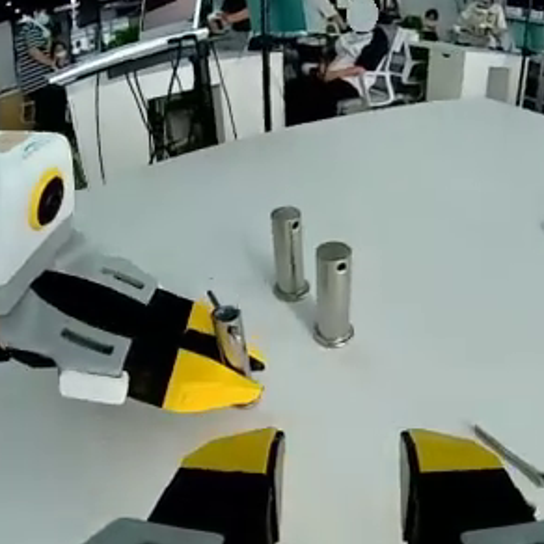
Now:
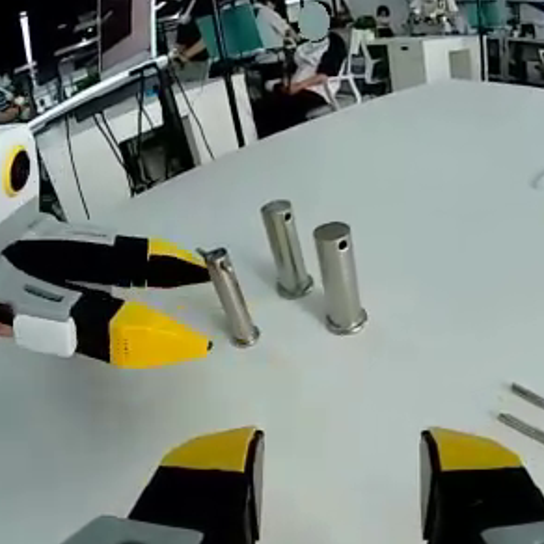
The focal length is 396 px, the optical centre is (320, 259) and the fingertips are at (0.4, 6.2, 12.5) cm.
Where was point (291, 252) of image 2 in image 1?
[293, 259]
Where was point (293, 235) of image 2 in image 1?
[297, 243]
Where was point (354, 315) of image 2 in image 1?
[342, 331]
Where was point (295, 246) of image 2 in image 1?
[297, 254]
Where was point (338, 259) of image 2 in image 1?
[335, 279]
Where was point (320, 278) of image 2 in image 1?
[316, 290]
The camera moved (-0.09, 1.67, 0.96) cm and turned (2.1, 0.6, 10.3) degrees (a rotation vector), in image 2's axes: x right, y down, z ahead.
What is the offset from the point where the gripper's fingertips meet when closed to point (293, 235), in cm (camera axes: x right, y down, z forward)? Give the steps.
Match in image 1: (297, 243)
Lens distortion: small
With the camera's turn undone = (297, 243) rotated by (-2.1, -0.6, -10.3) degrees = (292, 262)
Parallax in y = 262 - 235 = 27 px
Pixels from centre = 262 - 259 = 3 px
Depth = (focal length · move down - pixels from centre · move ahead) / parallax = (396 · 1.67 - 3 · 0.96) / 27 = (661.32 - 2.88) / 27 = 658.44 / 27 = 24.4 cm
Right of the camera = (x - centre x) · depth / focal length = (293 - 320) · 24.4 / 396 = -1.7 cm
Down from the camera = (y - centre y) · depth / focal length = (235 - 259) · 24.4 / 396 = -1.5 cm
Offset = (right, down, depth) - fingertips = (-1.7, -1.5, 24.4) - (0.4, 6.2, 12.5) = (-2.1, -7.7, 11.9) cm
Between the fingers? no
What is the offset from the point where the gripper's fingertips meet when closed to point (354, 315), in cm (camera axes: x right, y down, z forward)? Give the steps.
Match in image 1: (342, 331)
Lens distortion: small
With the camera's turn undone = (342, 331) rotated by (-2.1, -0.6, -10.3) degrees = (352, 341)
Parallax in y = 341 - 315 = 26 px
Pixels from centre = 341 - 259 = 82 px
Depth = (focal length · move down - pixels from centre · move ahead) / parallax = (396 · 1.67 - 82 · 0.96) / 26 = (661.32 - 78.72) / 26 = 582.6 / 26 = 22.4 cm
Right of the camera = (x - centre x) · depth / focal length = (354 - 320) · 22.4 / 396 = 1.9 cm
Down from the camera = (y - centre y) · depth / focal length = (315 - 259) · 22.4 / 396 = 3.2 cm
Offset = (right, down, depth) - fingertips = (1.9, 3.2, 22.4) - (0.4, 6.2, 12.5) = (1.5, -3.0, 9.9) cm
Between the fingers? no
